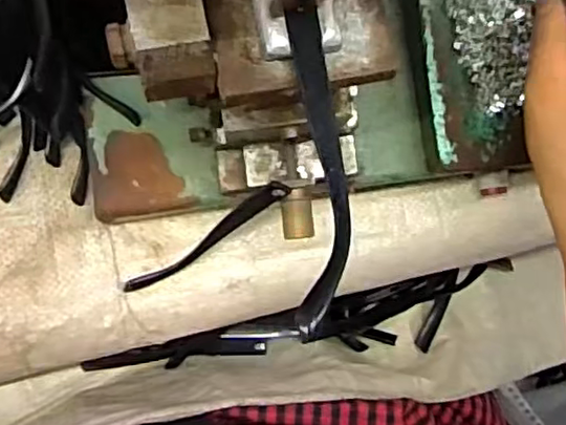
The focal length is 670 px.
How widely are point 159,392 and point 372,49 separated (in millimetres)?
320

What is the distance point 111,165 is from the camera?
44.1cm

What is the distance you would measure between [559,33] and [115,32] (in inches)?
9.35

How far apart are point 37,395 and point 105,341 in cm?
12.5

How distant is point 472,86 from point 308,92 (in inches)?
8.19

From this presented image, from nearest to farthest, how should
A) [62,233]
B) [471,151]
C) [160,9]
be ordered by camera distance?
[160,9], [471,151], [62,233]

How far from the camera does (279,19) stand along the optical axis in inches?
11.04

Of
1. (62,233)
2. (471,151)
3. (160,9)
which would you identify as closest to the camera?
(160,9)

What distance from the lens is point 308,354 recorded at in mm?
556

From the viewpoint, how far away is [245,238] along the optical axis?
479mm

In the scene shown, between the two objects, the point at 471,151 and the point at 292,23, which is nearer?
the point at 292,23

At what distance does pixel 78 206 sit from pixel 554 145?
314mm

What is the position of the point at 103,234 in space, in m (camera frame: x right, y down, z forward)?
(-0.124, 0.014, 0.476)

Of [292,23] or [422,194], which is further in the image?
[422,194]

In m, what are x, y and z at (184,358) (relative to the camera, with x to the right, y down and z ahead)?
(-0.080, 0.119, 0.566)

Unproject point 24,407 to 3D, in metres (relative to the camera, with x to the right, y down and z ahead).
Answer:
(-0.204, 0.153, 0.553)

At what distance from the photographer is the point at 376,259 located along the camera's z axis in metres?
0.489

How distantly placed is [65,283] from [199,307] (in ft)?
0.299

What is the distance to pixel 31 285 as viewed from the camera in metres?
0.457

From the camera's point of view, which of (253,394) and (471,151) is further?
(253,394)

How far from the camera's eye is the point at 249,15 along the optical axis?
29.0 cm

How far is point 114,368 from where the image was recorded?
1.935 ft

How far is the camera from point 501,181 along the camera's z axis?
1.557 feet
